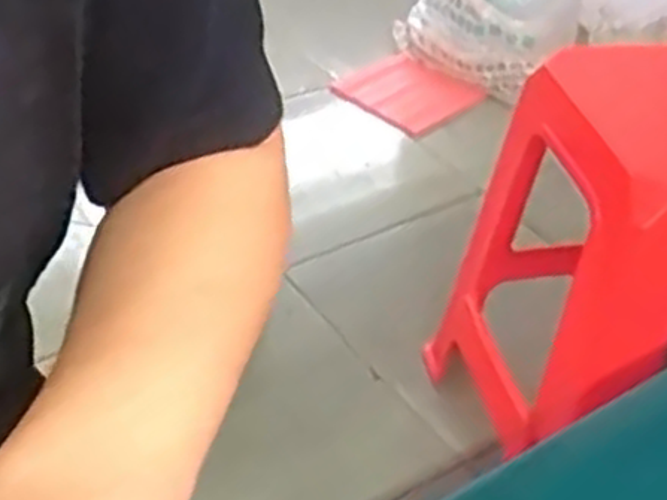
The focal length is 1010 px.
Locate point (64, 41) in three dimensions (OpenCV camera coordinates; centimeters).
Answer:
(-7.1, -5.6, 26.4)

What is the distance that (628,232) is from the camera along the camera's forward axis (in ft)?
2.956

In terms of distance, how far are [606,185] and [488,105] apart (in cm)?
93.5

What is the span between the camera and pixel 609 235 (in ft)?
2.996

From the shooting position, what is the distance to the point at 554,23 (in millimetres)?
1776

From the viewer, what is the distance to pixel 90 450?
9.60 inches

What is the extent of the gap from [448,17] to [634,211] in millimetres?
1047

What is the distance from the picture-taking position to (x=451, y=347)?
1.299m

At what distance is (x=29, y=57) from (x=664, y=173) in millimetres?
721

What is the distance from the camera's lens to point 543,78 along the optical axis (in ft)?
3.354

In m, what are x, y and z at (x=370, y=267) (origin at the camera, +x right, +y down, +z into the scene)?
(0.055, 0.021, 1.459)

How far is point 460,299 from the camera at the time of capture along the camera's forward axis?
120.6 centimetres

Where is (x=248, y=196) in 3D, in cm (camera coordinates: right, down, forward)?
(-2.9, -2.0, 35.4)

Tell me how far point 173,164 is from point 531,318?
0.990m

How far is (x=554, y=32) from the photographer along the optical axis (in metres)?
1.803

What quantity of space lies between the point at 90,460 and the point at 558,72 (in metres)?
0.849

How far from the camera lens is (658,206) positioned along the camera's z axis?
881 millimetres
